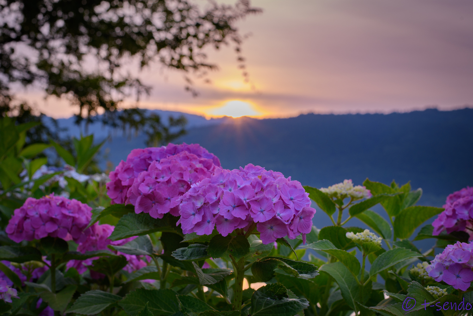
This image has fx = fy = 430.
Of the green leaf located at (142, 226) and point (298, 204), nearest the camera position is point (298, 204).
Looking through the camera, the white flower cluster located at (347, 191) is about 71 centimeters away.
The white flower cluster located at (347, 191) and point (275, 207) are 29 centimeters apart.
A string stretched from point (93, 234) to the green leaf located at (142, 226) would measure 23 centimeters.
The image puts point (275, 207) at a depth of 46 centimeters.
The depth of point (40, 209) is 71 centimeters.
